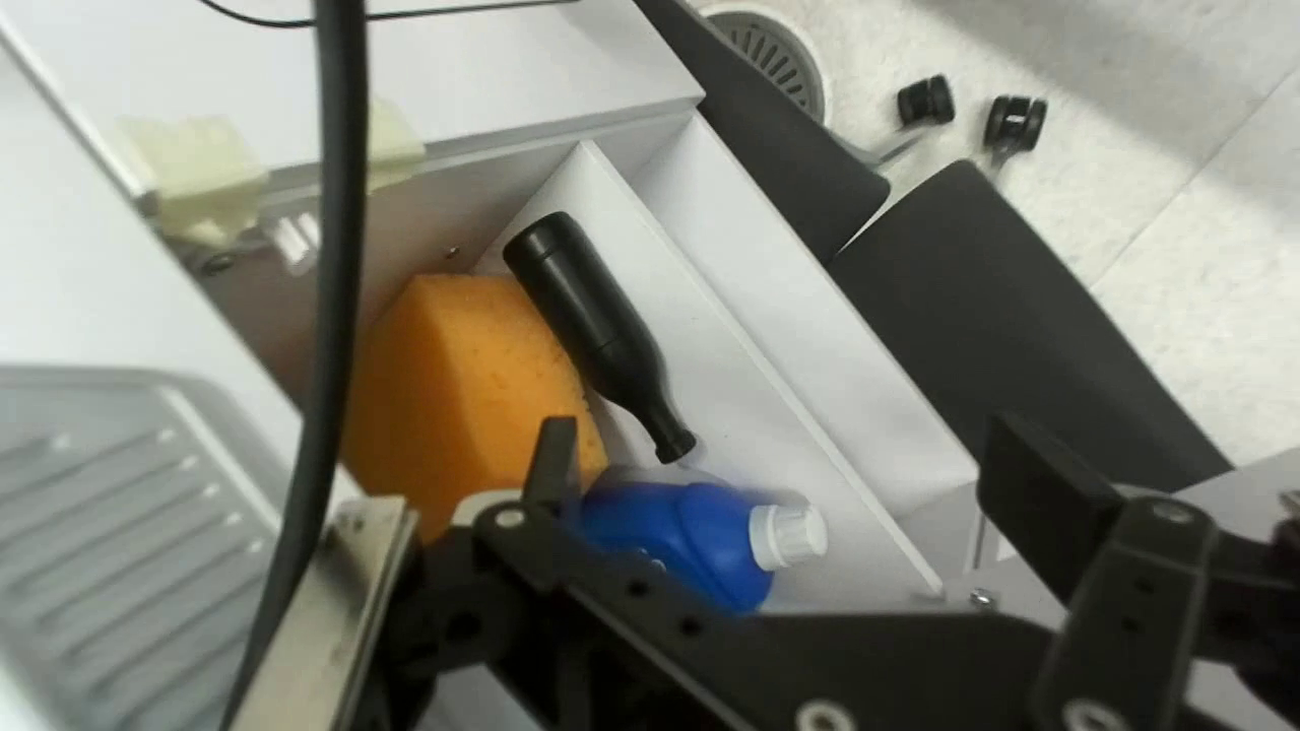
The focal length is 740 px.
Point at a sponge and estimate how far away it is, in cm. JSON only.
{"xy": [462, 374], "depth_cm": 27.3}
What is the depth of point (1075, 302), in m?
0.40
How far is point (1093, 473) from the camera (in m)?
0.13
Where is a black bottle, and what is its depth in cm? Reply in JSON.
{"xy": [553, 260], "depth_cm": 29.0}
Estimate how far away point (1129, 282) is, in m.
0.78
